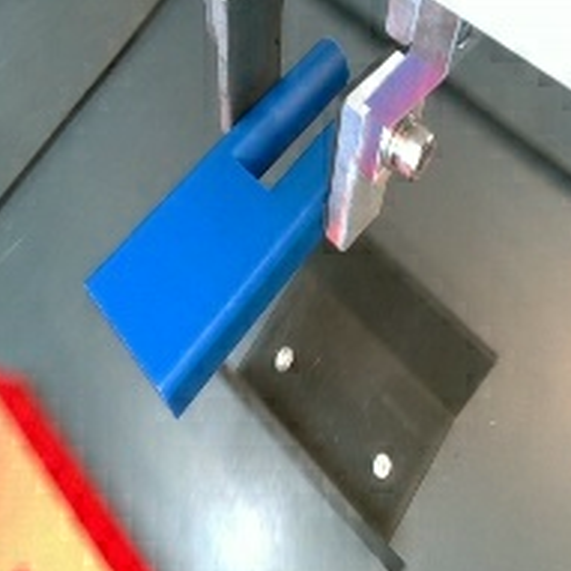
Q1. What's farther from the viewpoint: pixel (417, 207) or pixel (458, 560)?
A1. Pixel (417, 207) is the more distant one.

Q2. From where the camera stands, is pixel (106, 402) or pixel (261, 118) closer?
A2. Pixel (261, 118) is closer.

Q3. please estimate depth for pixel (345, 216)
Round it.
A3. 13 cm from the camera.

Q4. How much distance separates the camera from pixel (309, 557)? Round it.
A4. About 28 cm.

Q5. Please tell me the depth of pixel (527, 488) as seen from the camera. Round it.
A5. It's about 28 cm away.

